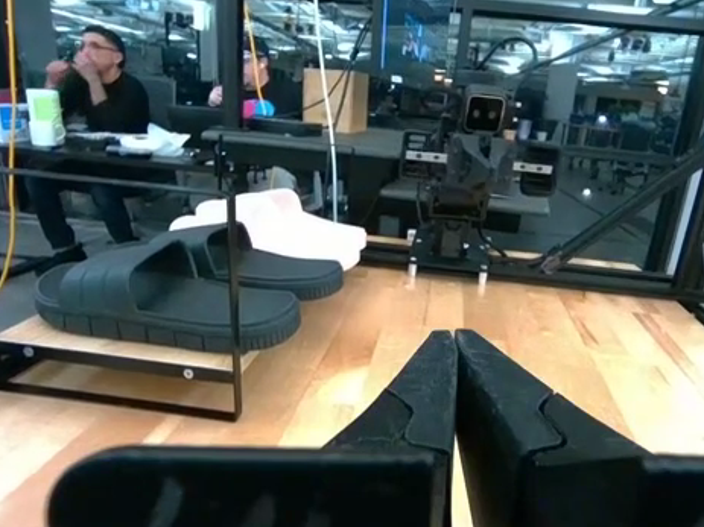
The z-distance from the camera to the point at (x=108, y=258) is 446 millimeters.
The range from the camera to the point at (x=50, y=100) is 2287 millimeters.
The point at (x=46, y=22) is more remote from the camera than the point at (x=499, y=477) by 3367 millimeters.
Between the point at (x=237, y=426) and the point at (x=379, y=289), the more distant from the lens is the point at (x=379, y=289).
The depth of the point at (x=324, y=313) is 604 millimeters.
